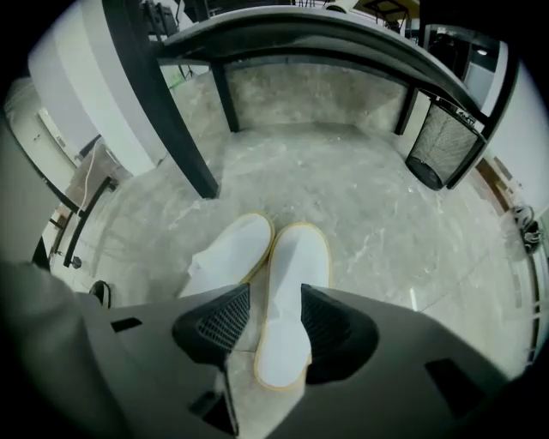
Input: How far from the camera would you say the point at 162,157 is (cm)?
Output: 49.8 cm.
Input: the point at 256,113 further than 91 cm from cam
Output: no
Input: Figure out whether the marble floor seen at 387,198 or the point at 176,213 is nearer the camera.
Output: That would be the marble floor seen at 387,198.
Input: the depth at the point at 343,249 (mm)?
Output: Maybe 208 mm.
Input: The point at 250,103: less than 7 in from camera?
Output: no
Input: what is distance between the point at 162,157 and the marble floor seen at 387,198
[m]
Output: It's about 0.915 m.
